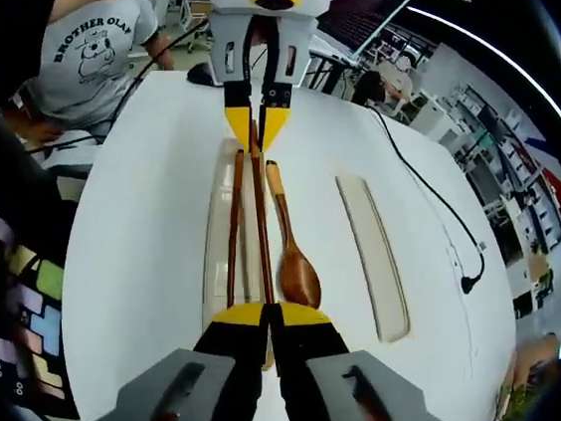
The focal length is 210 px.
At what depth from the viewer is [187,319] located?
0.467 ft

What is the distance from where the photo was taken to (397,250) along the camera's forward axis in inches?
10.33

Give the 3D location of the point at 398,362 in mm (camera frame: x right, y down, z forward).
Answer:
(141, 180, 170)

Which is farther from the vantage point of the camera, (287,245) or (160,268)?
(287,245)

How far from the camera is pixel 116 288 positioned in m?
0.131

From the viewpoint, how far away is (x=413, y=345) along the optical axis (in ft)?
0.611

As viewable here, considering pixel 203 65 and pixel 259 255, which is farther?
pixel 203 65

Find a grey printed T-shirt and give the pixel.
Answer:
(91, 55)

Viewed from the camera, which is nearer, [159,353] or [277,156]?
[159,353]

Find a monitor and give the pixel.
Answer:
[353,13]

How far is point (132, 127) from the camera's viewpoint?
8.90 inches

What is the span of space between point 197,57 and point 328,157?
2.692m

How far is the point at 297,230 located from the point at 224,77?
16.7cm

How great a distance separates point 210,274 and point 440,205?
19.62 inches

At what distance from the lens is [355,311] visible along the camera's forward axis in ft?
0.638

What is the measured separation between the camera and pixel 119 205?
16.9cm

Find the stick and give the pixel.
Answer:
[261,223]

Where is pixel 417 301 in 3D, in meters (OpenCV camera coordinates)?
(0.190, 0.125, 0.226)

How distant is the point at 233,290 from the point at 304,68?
198 millimetres

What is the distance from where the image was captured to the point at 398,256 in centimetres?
25.7
